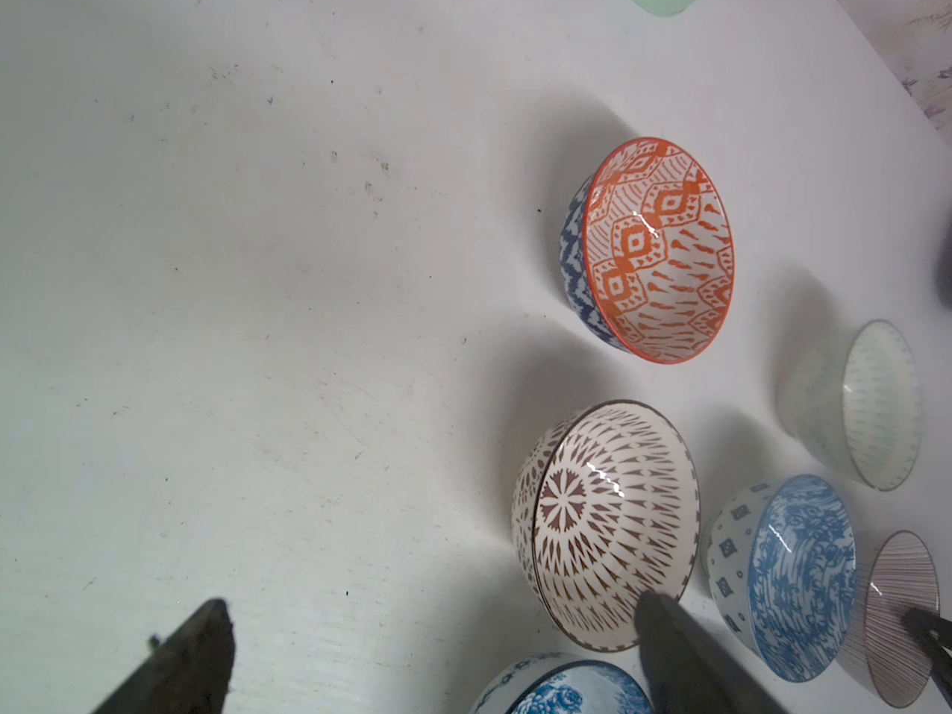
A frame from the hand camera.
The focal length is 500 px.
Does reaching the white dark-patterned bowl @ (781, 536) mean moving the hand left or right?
Right

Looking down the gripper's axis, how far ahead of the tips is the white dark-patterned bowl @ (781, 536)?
About 203 mm

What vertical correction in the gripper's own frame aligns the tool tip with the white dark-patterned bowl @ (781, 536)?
Down: 199 mm

